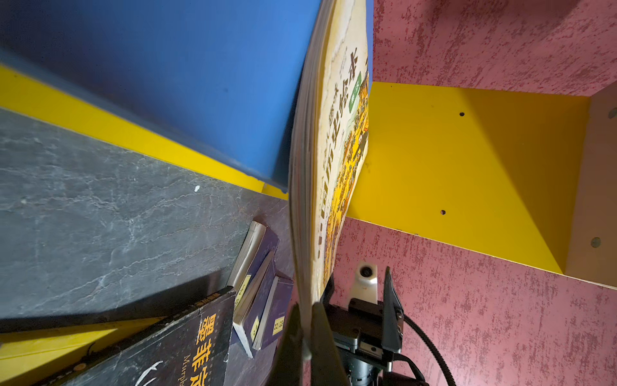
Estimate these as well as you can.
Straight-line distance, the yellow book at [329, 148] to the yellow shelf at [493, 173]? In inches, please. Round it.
Approximately 11 in
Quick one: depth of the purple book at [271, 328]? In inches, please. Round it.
Approximately 19 in
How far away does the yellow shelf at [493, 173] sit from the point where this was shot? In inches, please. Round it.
Approximately 11 in
